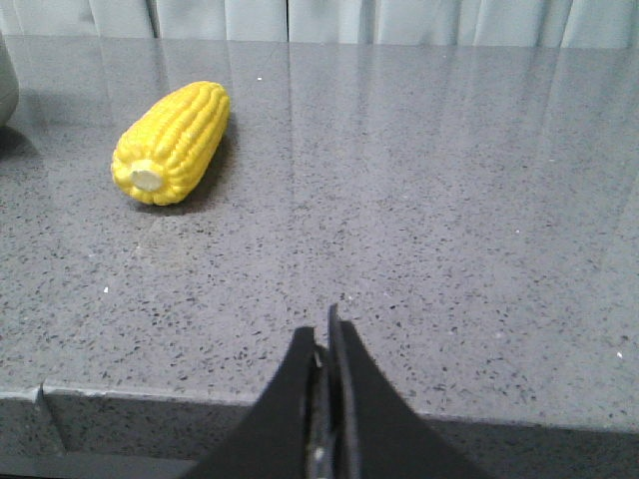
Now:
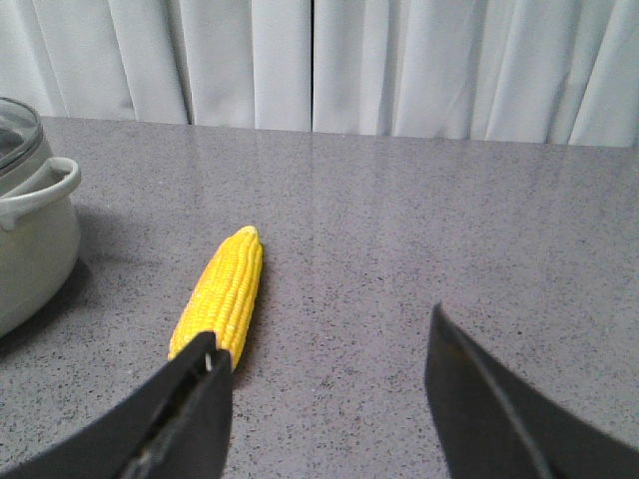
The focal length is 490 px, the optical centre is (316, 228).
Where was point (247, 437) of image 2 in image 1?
[207, 247]
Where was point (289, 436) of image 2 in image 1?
[259, 245]
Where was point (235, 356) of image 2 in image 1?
[193, 167]
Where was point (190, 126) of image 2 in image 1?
[155, 39]
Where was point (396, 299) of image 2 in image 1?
[384, 147]
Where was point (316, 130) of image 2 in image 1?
[292, 40]
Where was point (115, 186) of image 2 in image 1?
[68, 76]
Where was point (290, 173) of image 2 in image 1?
[264, 67]
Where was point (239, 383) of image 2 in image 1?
[200, 208]
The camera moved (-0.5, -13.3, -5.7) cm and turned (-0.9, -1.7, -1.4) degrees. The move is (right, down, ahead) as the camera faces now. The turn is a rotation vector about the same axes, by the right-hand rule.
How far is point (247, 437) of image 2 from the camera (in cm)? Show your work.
Match in image 1: (207, 247)
Lens distortion: small
Without the rotation = (207, 247) rotated by (0.9, 1.7, 1.4) degrees = (222, 237)
Parallax in y = 237 − 437 = -200 px
Pixels from centre = 237 − 228 = 9 px
Depth = (focal length × move down − pixels from centre × move ahead) / parallax = (490 × (-13.3) − 9 × (-5.7)) / (-200) = (-6517 − (-51.3)) / (-200) = -6465.7 / (-200) = 32.3 cm
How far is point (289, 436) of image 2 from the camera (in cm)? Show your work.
Match in image 1: (259, 245)
Lens distortion: small
Without the rotation = (259, 245) rotated by (0.9, 1.7, 1.4) degrees = (273, 236)
Parallax in y = 236 − 436 = -200 px
Pixels from centre = 236 − 228 = 8 px
Depth = (focal length × move down − pixels from centre × move ahead) / parallax = (490 × (-13.3) − 8 × (-5.7)) / (-200) = (-6517 − (-45.6)) / (-200) = -6471.4 / (-200) = 32.4 cm
